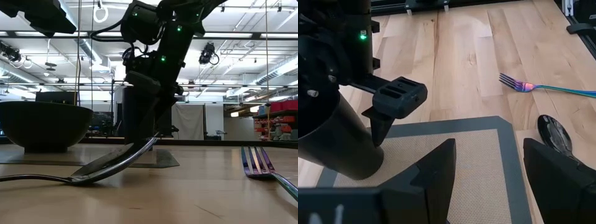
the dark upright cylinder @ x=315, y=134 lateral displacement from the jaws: 16.1 cm left.
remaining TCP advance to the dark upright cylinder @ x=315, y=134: 7.5 cm.
